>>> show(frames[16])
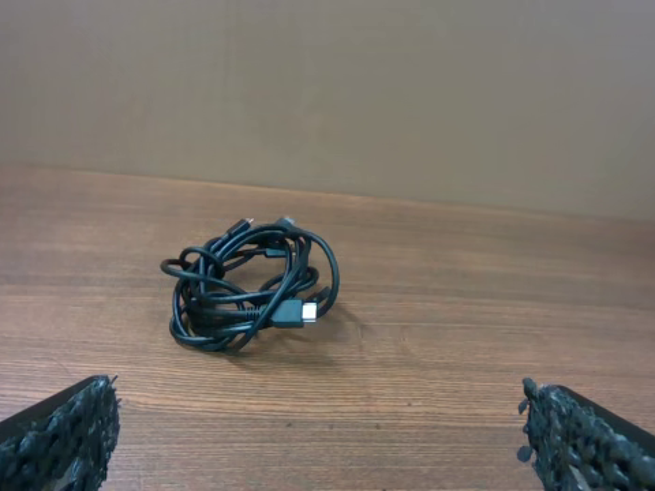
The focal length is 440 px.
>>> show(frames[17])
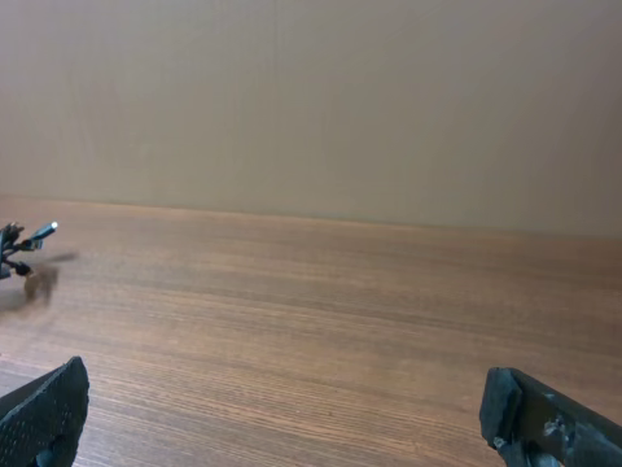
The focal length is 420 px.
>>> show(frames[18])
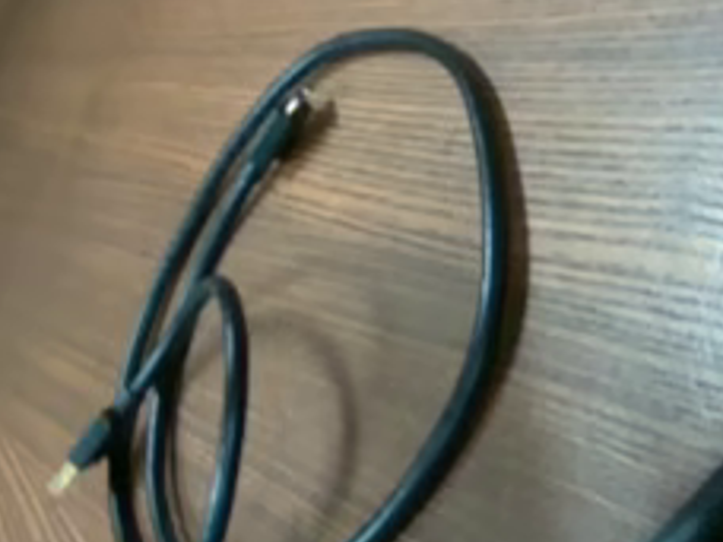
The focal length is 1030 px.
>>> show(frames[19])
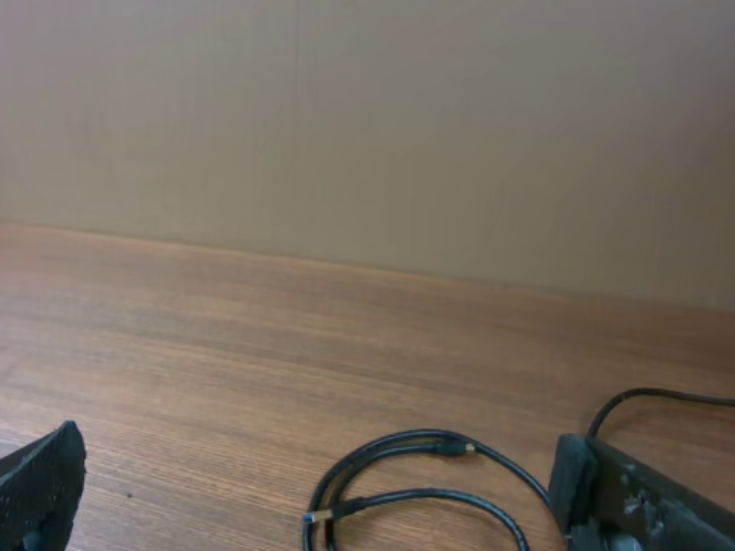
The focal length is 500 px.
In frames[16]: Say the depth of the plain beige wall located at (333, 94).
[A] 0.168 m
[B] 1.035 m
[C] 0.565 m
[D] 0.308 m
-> [C]
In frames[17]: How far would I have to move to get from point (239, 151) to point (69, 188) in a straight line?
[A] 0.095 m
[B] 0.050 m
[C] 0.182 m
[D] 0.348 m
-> [D]
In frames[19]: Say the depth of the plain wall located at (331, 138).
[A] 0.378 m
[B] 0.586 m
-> [B]
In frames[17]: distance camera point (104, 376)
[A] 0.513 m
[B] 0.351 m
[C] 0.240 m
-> [B]
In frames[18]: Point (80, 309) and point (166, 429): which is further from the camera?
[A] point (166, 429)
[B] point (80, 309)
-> [B]
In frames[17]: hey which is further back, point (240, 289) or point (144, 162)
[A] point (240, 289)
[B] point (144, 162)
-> [B]
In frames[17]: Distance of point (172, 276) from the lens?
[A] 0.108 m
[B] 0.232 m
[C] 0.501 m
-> [C]
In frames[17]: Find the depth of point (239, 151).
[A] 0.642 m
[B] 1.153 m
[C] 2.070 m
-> [A]
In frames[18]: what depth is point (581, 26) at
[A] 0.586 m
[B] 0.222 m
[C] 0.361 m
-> [B]
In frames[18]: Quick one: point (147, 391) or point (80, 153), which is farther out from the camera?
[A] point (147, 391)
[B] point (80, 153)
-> [B]
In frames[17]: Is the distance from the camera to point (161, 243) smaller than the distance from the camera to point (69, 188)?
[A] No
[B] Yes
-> [B]
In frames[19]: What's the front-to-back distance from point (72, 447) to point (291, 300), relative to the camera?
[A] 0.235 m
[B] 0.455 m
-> [B]
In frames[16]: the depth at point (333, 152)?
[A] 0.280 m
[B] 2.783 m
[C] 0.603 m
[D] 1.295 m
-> [C]
